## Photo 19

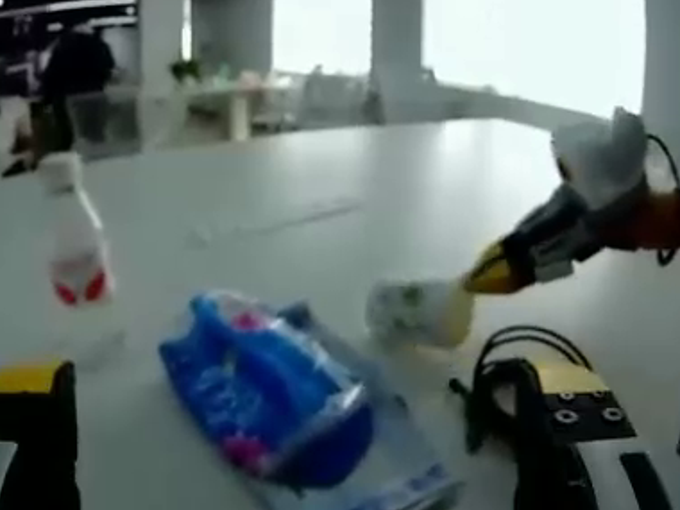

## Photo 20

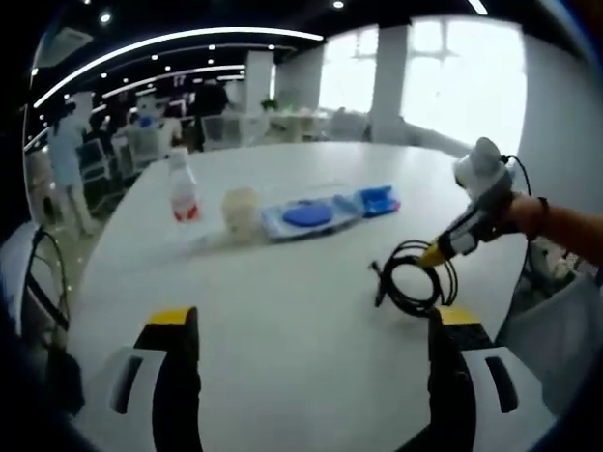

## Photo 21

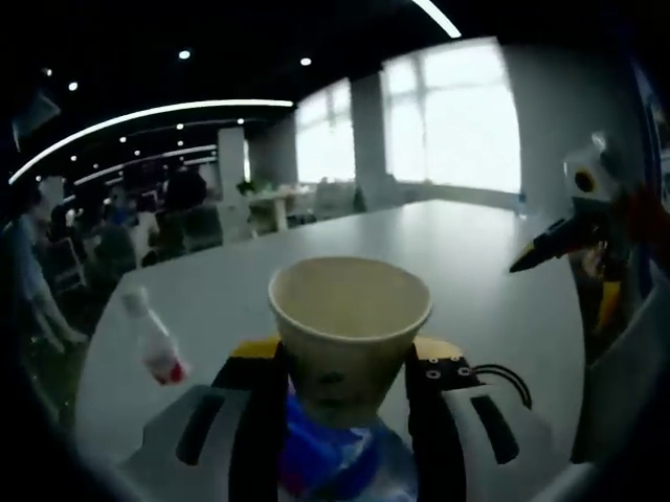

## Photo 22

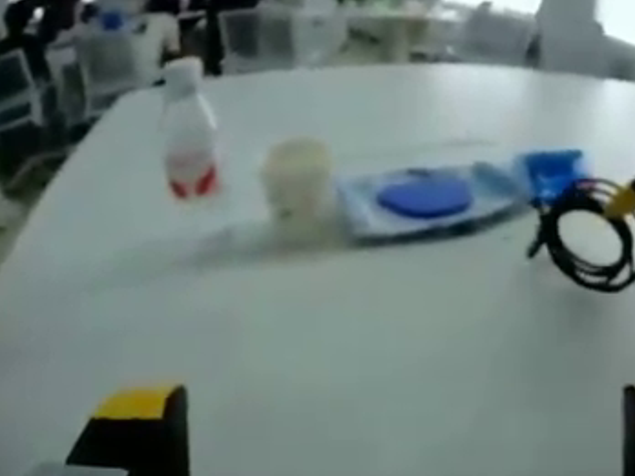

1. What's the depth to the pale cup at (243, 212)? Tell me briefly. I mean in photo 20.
Estimated at 320 mm.
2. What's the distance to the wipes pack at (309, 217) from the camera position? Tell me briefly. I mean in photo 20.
416 mm from the camera.
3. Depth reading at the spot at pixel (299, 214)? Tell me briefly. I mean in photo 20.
424 mm or so.
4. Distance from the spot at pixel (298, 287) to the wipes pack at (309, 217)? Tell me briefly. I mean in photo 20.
Best guess: 170 mm.
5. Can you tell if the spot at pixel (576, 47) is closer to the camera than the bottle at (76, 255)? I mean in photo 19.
no
